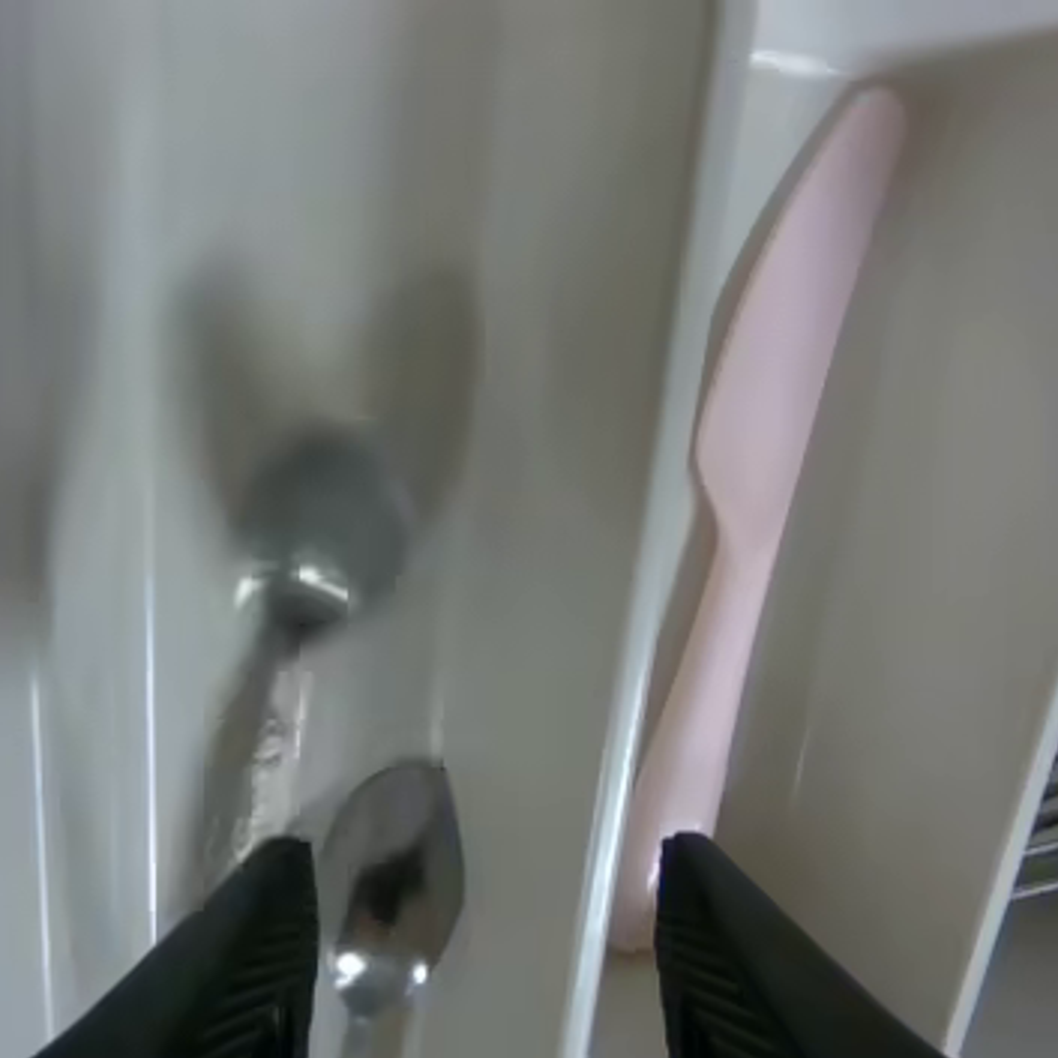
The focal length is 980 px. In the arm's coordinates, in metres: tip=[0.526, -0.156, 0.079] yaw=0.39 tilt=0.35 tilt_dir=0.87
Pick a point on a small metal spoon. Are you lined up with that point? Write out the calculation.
Small metal spoon: pixel (295, 570)
Spot straight below the gripper: (346, 603)
Offset right in the picture ~ -0.009 m
Offset up in the picture ~ 0.007 m
Picture right, in the arm's axes = (cos(yaw), sin(yaw)) = (cos(0.39), sin(0.39)) = (0.925, 0.380)
Picture up, in the arm's axes = (-sin(yaw), cos(yaw)) = (-0.380, 0.925)
Move = offset right * picture right + offset up * picture up = -0.009 * (0.925, 0.380) + 0.007 * (-0.380, 0.925) = (-0.011, 0.003) m
Target = tip + move = (0.526, -0.156) + (-0.011, 0.003) = (0.515, -0.153) m
Length of the move = sqrt((-0.011)**2 + 0.003**2) = 0.011 m
Lined up (within 0.02 m)? 0.011 < 0.02, so yes
